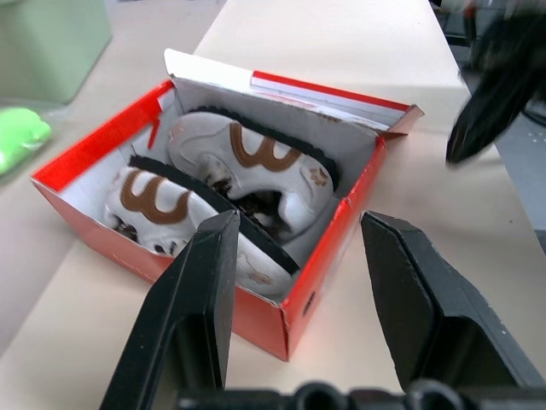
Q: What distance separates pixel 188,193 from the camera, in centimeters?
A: approx. 22.4 centimeters
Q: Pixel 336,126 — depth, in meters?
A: approx. 0.254 meters
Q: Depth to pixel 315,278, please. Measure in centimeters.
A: approx. 19.2 centimeters
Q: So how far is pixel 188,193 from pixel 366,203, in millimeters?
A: approx. 147 millimeters
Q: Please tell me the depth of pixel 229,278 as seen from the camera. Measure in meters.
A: approx. 0.081 meters
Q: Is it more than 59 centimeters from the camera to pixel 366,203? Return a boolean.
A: false
